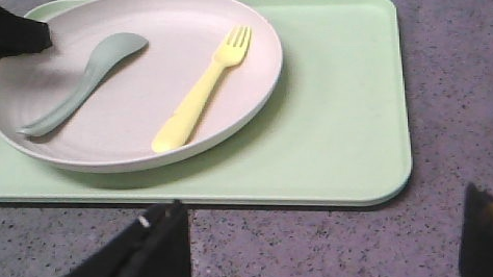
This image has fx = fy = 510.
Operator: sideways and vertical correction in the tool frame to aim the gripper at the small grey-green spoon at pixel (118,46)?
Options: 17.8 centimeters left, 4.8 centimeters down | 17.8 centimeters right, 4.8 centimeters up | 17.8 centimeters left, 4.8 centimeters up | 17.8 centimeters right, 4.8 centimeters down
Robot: 17.8 centimeters left, 4.8 centimeters down
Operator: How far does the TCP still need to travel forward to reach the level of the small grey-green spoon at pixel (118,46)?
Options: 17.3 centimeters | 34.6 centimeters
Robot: 34.6 centimeters
